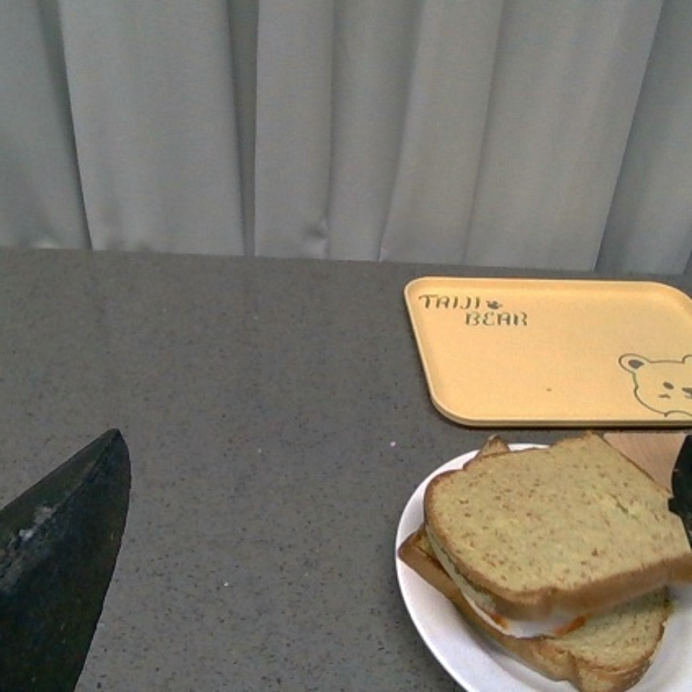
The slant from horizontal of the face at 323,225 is 88 degrees.
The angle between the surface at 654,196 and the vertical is 2 degrees.
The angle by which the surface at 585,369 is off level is 0 degrees.
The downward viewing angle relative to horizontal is 34 degrees.
